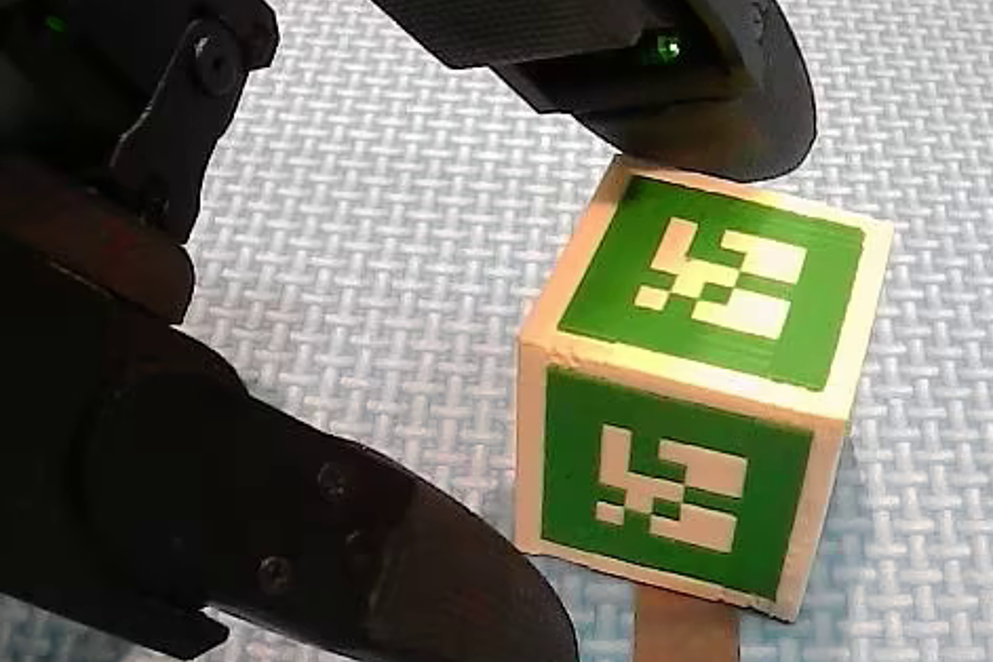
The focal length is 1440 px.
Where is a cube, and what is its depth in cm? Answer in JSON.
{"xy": [696, 334], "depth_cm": 13.8}
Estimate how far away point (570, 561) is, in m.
0.158
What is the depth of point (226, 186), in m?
0.209
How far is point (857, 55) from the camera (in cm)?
24.4
